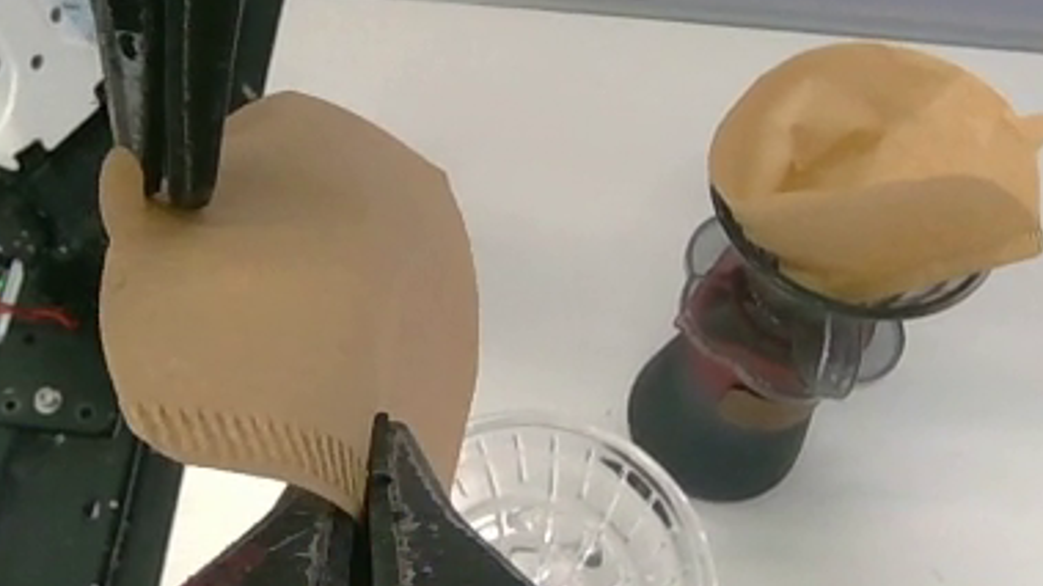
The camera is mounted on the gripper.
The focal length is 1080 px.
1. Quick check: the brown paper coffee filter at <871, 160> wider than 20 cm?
no
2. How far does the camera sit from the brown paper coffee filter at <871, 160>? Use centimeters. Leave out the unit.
41.8
